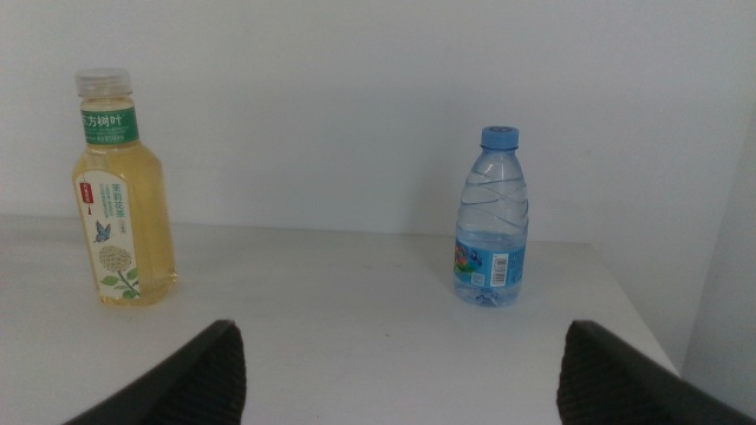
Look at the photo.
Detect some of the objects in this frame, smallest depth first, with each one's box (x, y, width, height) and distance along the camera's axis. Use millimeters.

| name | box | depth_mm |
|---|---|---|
| yellow tea bottle | [73, 68, 104, 237] | 441 |
| clear plastic water bottle | [455, 126, 73, 181] | 474 |

